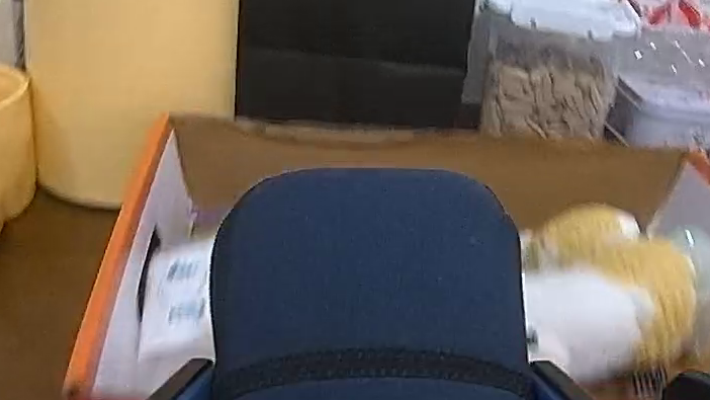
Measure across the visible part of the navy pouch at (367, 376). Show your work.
Physical span ≈ 5.8 cm
Opposite edges: (212, 379), (531, 373)
Span in the image = sqrt((531 - 212)^2 + (379 - 373)^2) = 319 px
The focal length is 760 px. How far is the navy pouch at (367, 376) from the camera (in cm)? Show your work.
Distance from the camera = focal length * physical span / span in the image = 760 * 5.8 / 319 = 13.8 cm
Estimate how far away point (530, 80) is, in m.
0.57
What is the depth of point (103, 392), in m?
0.23
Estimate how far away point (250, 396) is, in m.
0.13
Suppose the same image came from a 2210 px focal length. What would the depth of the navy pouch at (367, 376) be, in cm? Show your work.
Distance from the camera = focal length * physical span / span in the image = 2210 * 5.8 / 319 = 40.2 cm
